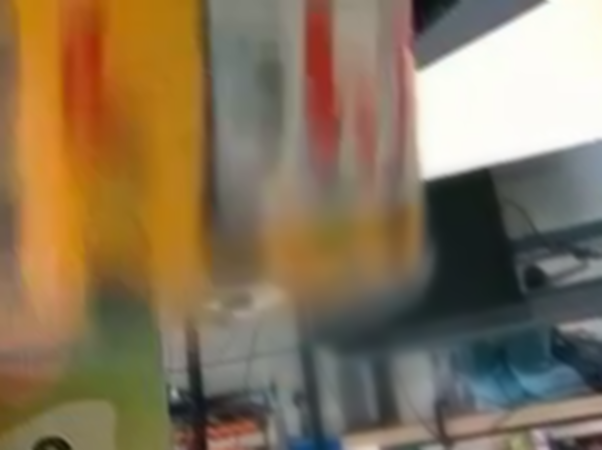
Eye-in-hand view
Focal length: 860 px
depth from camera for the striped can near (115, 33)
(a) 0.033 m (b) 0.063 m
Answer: (b) 0.063 m
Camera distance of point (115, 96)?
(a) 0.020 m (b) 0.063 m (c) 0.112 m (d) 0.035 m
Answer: (b) 0.063 m
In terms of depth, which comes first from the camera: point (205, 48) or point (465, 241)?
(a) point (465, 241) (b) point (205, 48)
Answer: (b) point (205, 48)
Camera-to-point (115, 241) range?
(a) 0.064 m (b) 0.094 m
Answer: (a) 0.064 m
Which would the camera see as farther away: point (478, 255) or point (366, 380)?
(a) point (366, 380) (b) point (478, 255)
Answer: (a) point (366, 380)
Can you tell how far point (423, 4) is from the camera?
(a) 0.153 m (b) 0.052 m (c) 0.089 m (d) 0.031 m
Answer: (c) 0.089 m
